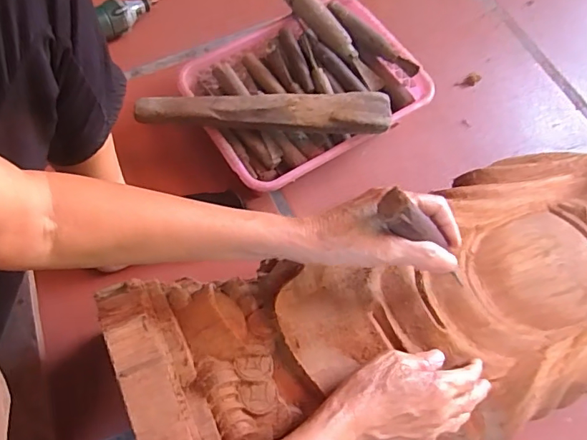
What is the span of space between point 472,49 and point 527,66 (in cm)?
9.3

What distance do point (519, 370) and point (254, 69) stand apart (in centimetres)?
51.6

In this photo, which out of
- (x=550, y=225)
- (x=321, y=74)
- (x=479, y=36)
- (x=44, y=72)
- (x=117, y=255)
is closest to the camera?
(x=44, y=72)

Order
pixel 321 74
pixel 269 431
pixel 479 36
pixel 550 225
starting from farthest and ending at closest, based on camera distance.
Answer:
1. pixel 479 36
2. pixel 321 74
3. pixel 550 225
4. pixel 269 431

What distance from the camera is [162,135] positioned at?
0.710 meters

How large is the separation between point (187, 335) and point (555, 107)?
0.721 meters

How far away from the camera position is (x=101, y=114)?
41.5cm

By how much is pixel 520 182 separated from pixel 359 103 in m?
0.210

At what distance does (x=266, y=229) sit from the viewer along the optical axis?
1.322 feet

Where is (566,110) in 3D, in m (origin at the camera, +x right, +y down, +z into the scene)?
(0.419, -0.175, 0.860)

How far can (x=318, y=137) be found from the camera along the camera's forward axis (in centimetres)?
69.8

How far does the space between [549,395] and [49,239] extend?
0.484m

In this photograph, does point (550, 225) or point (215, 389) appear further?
point (550, 225)

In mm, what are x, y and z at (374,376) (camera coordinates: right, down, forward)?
(61, 129, 412)

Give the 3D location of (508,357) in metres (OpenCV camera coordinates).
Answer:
(0.202, 0.134, 0.516)

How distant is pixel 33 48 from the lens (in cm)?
30.2

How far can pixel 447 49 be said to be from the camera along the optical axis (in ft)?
2.879

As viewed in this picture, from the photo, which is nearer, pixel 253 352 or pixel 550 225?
pixel 253 352

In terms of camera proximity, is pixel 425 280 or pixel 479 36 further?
pixel 479 36

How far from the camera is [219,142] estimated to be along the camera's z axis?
0.643 meters

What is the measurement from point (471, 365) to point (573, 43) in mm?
716

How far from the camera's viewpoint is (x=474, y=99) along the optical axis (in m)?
0.849

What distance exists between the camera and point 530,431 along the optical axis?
667mm
